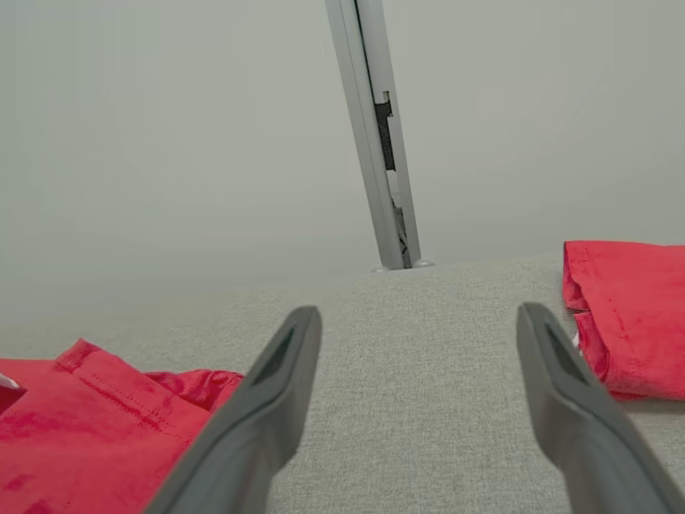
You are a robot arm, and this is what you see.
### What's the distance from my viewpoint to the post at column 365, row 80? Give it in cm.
68.4 cm

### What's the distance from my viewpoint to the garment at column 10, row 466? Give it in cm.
21.2 cm

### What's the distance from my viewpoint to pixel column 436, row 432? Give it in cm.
25.5 cm

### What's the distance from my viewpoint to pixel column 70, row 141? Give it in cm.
78.2 cm

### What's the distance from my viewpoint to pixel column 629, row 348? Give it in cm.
23.8 cm

